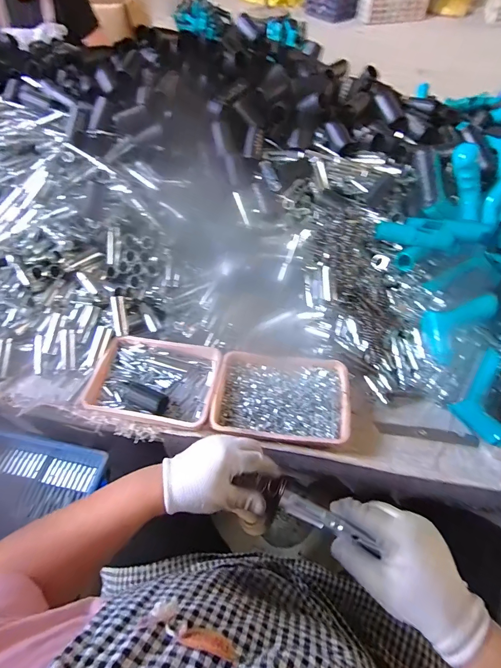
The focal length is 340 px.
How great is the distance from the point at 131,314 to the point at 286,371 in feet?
0.970

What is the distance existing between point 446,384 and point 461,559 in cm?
44.9

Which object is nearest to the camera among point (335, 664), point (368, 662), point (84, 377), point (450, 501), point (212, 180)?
point (335, 664)

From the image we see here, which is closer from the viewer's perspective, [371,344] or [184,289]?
[371,344]

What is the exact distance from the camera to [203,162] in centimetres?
63.8

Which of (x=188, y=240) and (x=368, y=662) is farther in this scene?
(x=188, y=240)

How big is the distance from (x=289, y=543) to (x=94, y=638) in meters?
0.820

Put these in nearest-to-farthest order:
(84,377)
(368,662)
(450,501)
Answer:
(368,662) → (450,501) → (84,377)

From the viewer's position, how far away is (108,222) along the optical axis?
63.4cm

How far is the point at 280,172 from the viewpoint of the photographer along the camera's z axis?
25.32 inches

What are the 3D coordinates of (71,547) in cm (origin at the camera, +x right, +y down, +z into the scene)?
(-17.6, 21.1, 34.0)

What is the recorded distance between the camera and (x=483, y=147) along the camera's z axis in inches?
26.09

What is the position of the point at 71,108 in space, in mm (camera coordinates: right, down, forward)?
(-319, -404, 616)

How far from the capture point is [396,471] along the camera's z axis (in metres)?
0.495

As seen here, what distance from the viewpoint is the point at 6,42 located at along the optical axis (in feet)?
2.294

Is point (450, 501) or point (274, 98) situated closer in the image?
point (450, 501)

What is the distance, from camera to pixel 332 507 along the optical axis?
37.5 cm

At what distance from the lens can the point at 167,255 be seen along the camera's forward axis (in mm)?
643

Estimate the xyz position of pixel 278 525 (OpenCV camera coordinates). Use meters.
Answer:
(0.079, 0.534, 0.959)

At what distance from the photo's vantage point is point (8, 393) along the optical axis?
0.585 m

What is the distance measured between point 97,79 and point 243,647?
2.700 feet

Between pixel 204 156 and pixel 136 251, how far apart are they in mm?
216

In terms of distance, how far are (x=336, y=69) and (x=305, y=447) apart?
0.757 meters
